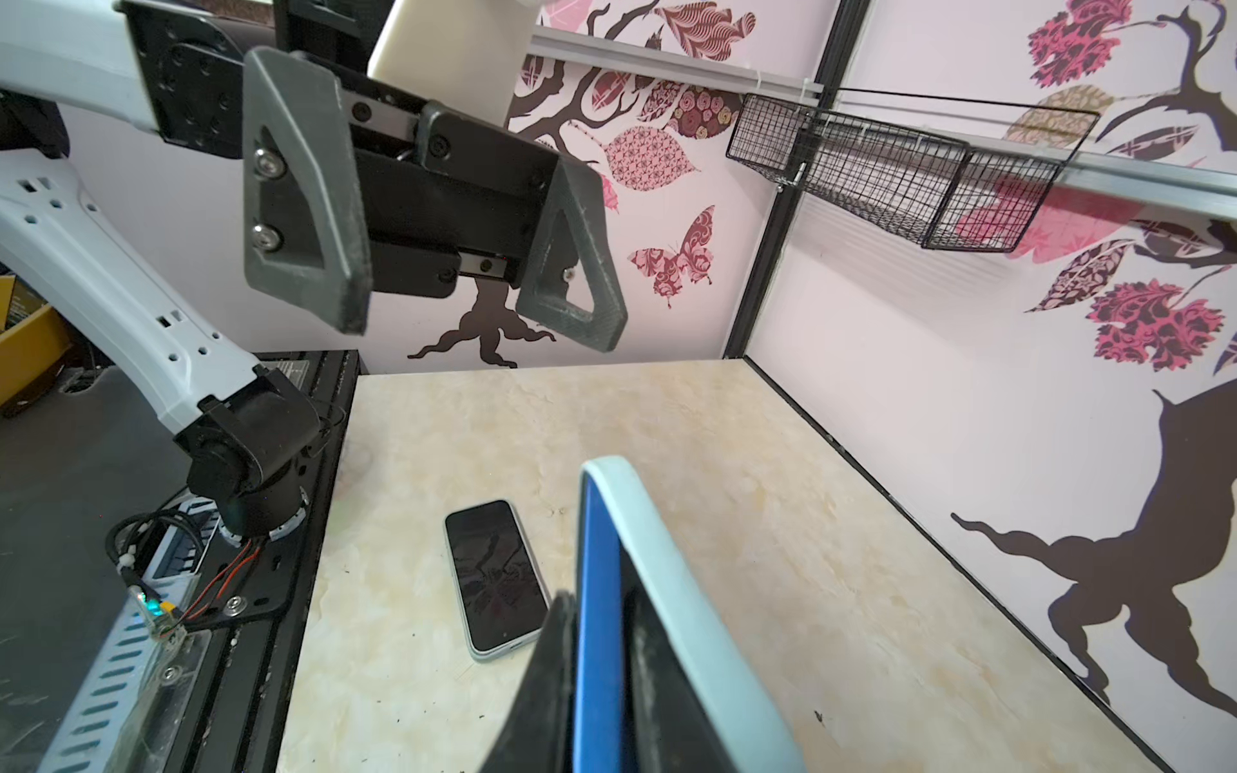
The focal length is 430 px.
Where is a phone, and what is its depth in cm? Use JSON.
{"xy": [500, 589], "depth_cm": 40.9}
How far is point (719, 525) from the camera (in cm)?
53.1
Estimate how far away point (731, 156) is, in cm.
72.3
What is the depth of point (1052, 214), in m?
0.475
